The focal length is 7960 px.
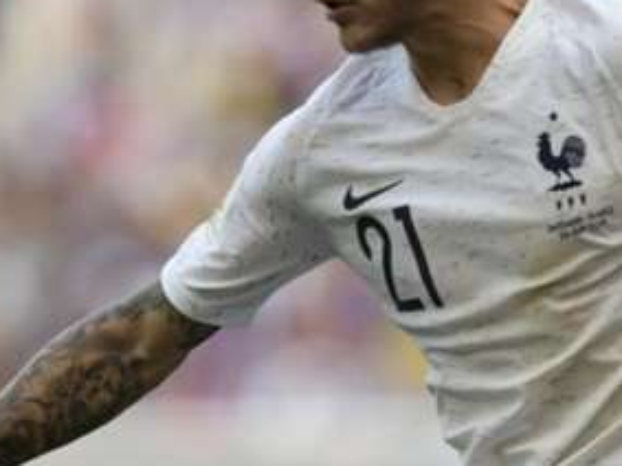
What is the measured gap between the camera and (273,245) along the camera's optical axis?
1437 cm

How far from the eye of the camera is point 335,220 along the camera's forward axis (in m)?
14.1

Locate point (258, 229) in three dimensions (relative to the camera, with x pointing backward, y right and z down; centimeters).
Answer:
(-1435, -10, -1)

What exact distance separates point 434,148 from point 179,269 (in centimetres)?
97

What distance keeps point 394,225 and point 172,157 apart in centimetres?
2068

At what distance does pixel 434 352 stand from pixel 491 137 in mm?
526

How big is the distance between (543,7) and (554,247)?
1.49ft

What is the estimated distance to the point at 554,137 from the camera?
13.4m

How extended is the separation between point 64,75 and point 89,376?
73.9ft

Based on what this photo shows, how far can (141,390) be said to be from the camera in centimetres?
1454

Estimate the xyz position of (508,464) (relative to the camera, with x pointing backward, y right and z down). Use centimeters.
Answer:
(-1371, 34, 40)

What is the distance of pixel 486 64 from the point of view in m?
13.6

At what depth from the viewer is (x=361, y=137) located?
1392cm

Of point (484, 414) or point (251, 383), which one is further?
point (251, 383)

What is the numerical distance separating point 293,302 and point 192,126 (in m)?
4.07

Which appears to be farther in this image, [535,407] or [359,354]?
[359,354]

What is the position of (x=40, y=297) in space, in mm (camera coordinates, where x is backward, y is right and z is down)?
(-33058, -1122, 269)

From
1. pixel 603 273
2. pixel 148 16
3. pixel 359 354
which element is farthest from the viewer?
pixel 148 16

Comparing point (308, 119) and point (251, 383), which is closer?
point (308, 119)

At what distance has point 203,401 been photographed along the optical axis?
30.4 metres

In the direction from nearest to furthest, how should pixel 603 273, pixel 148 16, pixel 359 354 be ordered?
1. pixel 603 273
2. pixel 359 354
3. pixel 148 16

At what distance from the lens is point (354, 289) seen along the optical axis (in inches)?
1231

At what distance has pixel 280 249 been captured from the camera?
47.2ft
